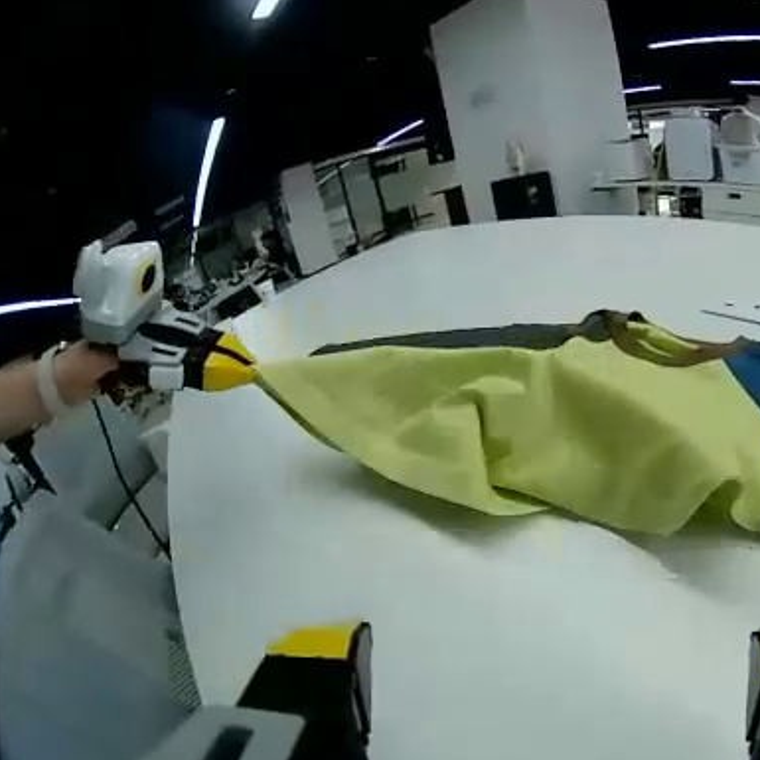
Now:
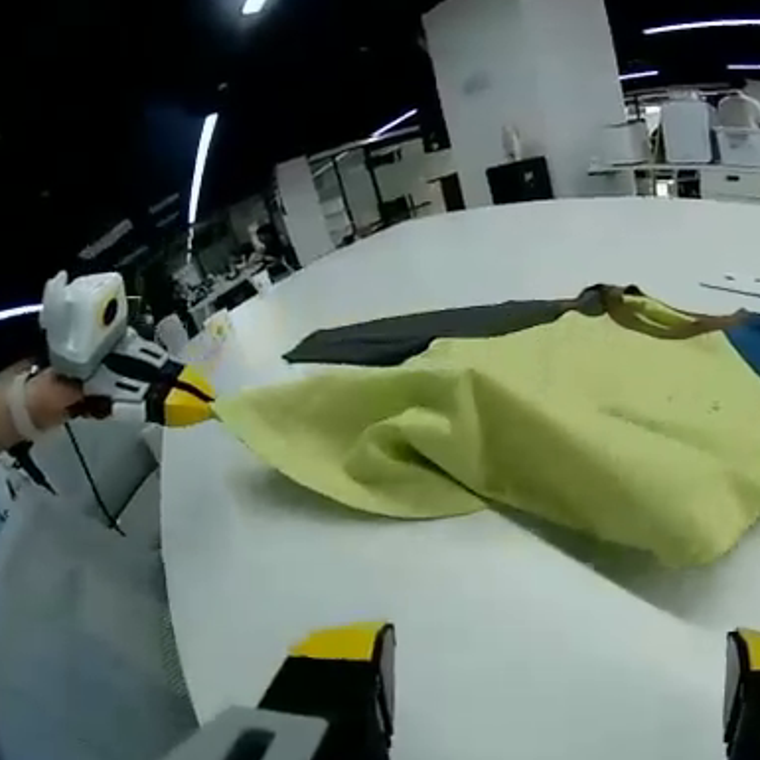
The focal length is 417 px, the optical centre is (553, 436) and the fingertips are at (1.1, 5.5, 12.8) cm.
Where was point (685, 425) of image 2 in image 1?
[686, 447]
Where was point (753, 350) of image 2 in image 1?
[751, 378]
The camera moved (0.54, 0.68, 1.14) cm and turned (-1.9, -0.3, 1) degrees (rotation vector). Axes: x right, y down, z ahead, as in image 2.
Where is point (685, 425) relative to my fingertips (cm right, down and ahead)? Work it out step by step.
Same point in image 1: (686, 447)
Lens distortion: too large to triangulate
Depth ≈ 23.6 cm
Right of the camera ≈ 7.8 cm
Down from the camera ≈ -0.6 cm
From the fingertips = (right, down, depth) − fingertips = (7.8, -0.6, 23.6) − (1.1, 5.5, 12.8) = (6.7, -6.1, 10.8) cm
Between the fingers? no
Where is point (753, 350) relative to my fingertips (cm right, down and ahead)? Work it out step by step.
Same point in image 1: (751, 378)
Lens distortion: too large to triangulate
Depth ≈ 28.0 cm
Right of the camera ≈ 14.8 cm
Down from the camera ≈ -6.4 cm
From the fingertips = (right, down, depth) − fingertips = (14.8, -6.4, 28.0) − (1.1, 5.5, 12.8) = (13.7, -11.9, 15.2) cm
Between the fingers? no
